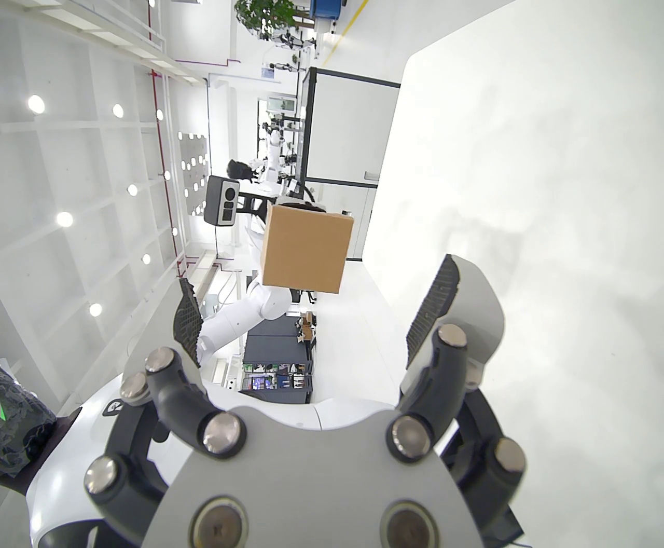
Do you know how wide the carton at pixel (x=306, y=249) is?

8.6 cm

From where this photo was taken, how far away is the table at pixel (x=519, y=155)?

31.6 cm

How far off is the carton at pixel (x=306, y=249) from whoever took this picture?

25.2 cm

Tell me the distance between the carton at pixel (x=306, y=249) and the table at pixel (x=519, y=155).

31.2 cm

